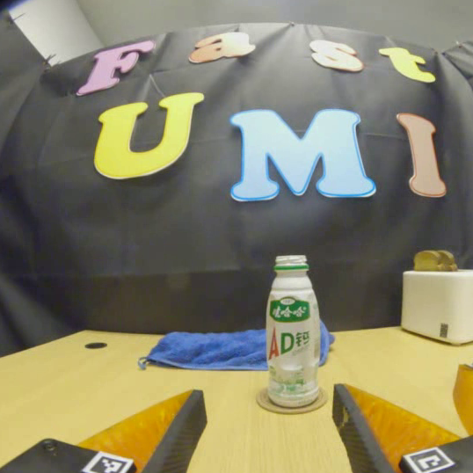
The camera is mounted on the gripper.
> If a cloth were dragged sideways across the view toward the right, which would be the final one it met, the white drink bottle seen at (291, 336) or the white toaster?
The white toaster
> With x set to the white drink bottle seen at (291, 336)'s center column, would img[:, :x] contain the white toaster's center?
No
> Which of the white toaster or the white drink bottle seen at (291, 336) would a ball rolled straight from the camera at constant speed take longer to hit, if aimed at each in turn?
The white toaster
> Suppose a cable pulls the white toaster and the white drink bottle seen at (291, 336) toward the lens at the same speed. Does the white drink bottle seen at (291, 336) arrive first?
Yes
